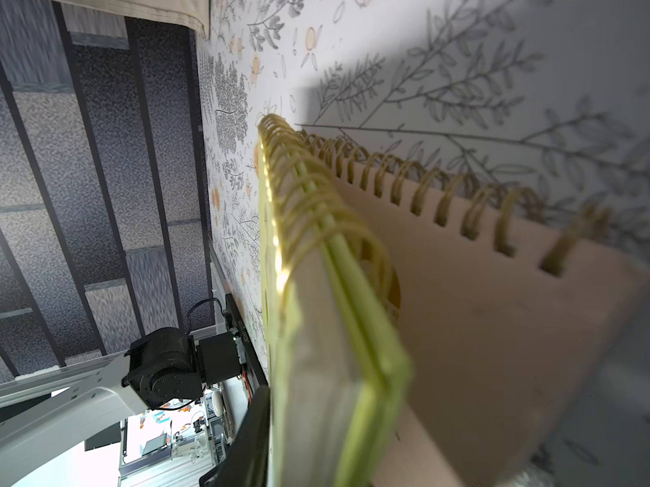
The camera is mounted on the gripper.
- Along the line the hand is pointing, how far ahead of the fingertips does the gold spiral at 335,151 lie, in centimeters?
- I'd say 7.6 cm.
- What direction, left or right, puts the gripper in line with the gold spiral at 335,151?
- Should be right.
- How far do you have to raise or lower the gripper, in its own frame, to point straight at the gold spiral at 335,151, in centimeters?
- It's 6.7 cm up.
